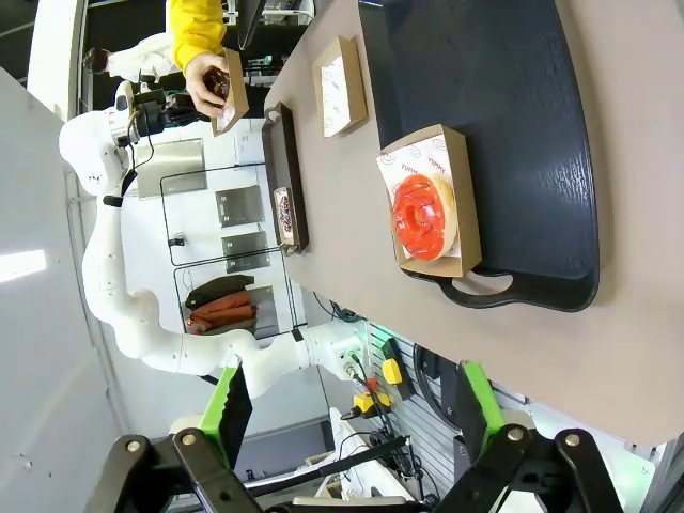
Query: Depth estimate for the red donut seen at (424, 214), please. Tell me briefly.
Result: 0.39 m, roughly.
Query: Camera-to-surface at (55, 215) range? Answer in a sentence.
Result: Its depth is about 3.00 m.
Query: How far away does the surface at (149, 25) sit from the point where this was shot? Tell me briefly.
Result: Looks like 3.05 m.
